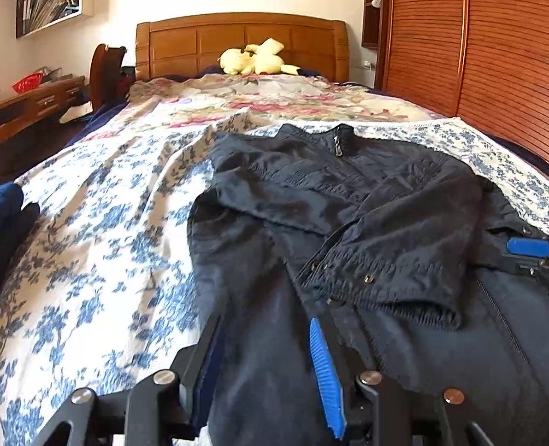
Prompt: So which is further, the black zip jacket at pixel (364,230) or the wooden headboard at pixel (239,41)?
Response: wooden headboard

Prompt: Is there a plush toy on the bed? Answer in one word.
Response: Yes

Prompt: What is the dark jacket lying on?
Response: The dark jacket is lying on a white bed cover with a blue floral pattern.

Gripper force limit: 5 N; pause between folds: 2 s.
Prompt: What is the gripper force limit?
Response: The gripper force limit is 5 N.

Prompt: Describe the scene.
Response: A dark jacket is spread out on a bed with a blue and white floral cover, and black gripper parts show at the bottom edge. A yellow plush toy sits at the far end in front of a wooden headboard. There is a wooden desk on the left and a slatted wooden wardrobe on the right.

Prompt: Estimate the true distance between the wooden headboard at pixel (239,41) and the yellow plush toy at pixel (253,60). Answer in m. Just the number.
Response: 0.237

